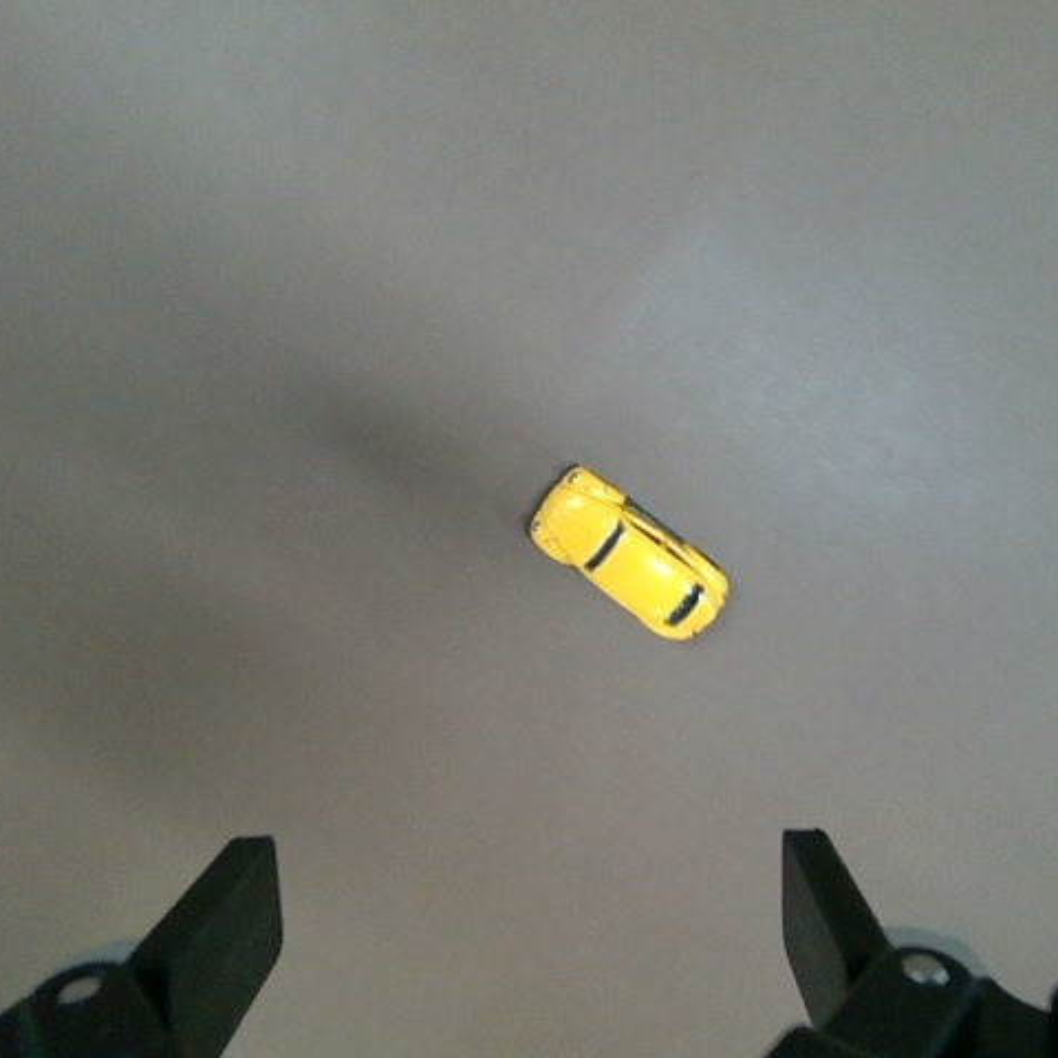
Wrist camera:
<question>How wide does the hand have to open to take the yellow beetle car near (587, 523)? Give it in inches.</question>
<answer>1.7 in.</answer>
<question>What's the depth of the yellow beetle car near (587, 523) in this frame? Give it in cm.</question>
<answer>40.4 cm.</answer>
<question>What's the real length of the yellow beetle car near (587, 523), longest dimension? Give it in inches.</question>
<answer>4.0 in.</answer>
